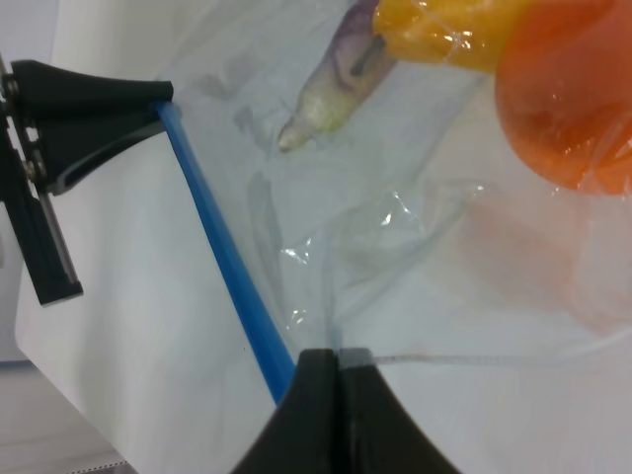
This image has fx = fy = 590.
The spot at pixel <160, 316> has a depth from the camera of 18.4 inches.
The spot at pixel <132, 265> lies at roughly 19.6 inches from the camera.
The spot at pixel <462, 255> appears at a camera distance of 11.9 inches.
Out of the spot at pixel <488, 266> and the spot at pixel <43, 22>, the one further from the camera is the spot at pixel <43, 22>.
Comparing how far the spot at pixel <354, 285> and the spot at pixel <570, 243> are from the camera, the farther is the spot at pixel <354, 285>.
